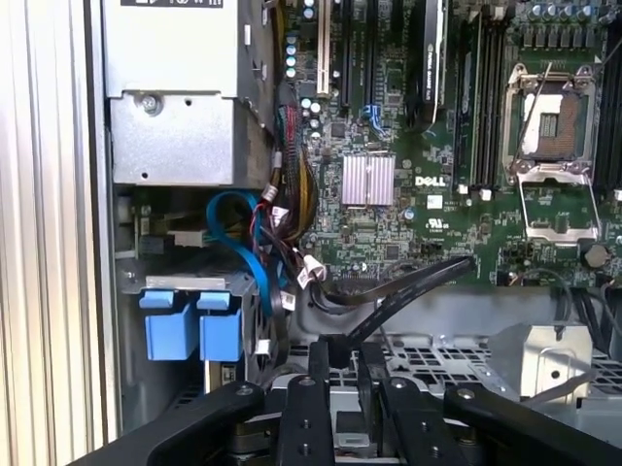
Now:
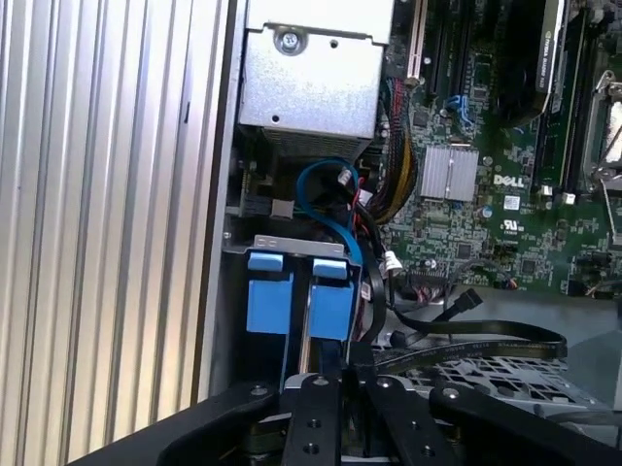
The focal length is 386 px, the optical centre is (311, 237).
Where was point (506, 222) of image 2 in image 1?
[431, 221]
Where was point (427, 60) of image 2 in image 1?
[336, 73]
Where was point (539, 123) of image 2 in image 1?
[455, 123]
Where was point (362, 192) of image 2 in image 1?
[278, 210]
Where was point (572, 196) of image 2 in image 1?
[489, 192]
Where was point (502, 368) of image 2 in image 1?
[434, 360]
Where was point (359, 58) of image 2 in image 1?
[212, 113]
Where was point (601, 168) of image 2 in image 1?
[518, 161]
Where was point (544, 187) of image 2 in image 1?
[460, 186]
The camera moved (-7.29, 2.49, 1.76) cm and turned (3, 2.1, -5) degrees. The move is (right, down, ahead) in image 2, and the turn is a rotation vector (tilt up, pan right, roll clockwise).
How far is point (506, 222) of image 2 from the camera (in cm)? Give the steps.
In image 1: (431, 221)
Lens distortion: small
With the camera's turn undone = (431, 221) rotated by (-3, -2.1, 5) degrees = (416, 251)
Shift in x = 416 - 506 = -90 px
Pixels from centre = 416 - 311 = 105 px
Depth = (focal length * move right - pixels from centre * move ahead) / shift = (386 * (-7.29) - 105 * 1.76) / (-90) = (-2813.94 - 184.8) / (-90) = -2998.74 / (-90) = 33.3 cm
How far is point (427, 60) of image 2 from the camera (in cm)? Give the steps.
In image 1: (336, 73)
Lens distortion: small
With the camera's turn undone = (336, 73) rotated by (-3, -2.1, 5) degrees = (334, 99)
Shift in x = 334 - 427 = -93 px
Pixels from centre = 334 - 311 = 23 px
Depth = (focal length * move right - pixels from centre * move ahead) / shift = (386 * (-7.29) - 23 * 1.76) / (-93) = (-2813.94 - 40.48) / (-93) = -2854.42 / (-93) = 30.7 cm
